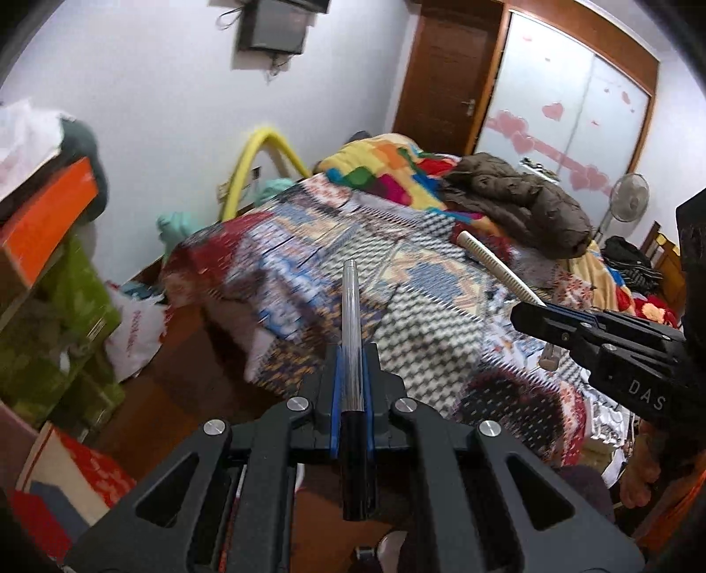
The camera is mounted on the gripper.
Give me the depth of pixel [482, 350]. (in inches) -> 18 inches.
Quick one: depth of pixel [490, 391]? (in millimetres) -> About 423 millimetres from the camera.
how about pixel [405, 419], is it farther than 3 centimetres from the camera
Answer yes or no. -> Yes
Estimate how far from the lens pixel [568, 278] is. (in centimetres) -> Estimated at 63 centimetres.
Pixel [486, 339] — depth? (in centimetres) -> It's roughly 47 centimetres from the lens.
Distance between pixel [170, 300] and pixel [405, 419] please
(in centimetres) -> About 70 centimetres apart.
